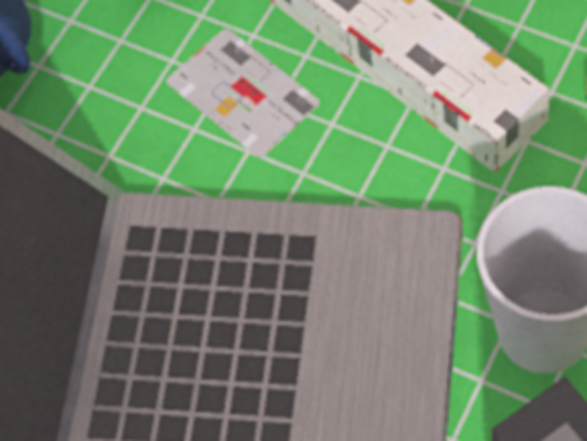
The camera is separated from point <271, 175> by 906 mm.
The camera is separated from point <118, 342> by 854 mm.
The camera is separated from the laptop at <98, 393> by 840 mm.
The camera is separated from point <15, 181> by 828 mm.
